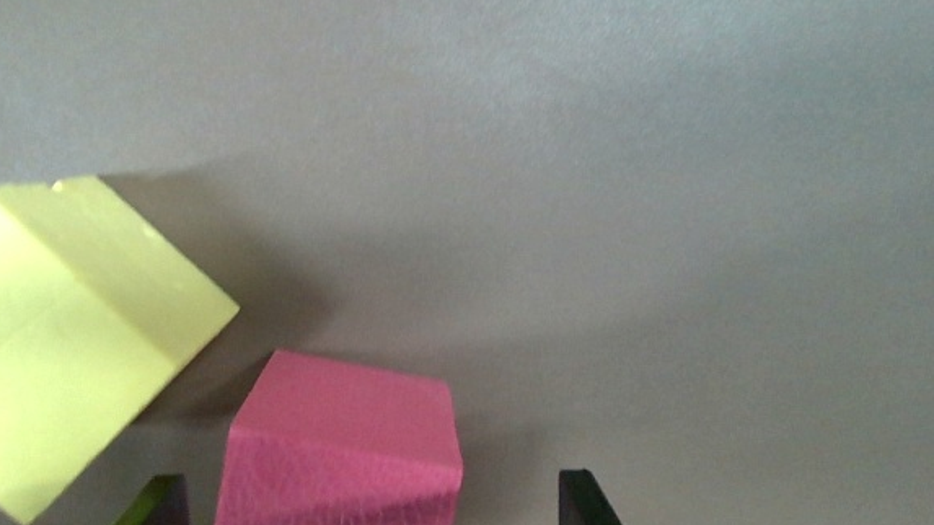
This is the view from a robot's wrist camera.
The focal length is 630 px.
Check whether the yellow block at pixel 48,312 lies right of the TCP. nope
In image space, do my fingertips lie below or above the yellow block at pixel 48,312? In the picture, the fingertips are below the yellow block at pixel 48,312.
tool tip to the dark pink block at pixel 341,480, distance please My estimate: 0.010 m.
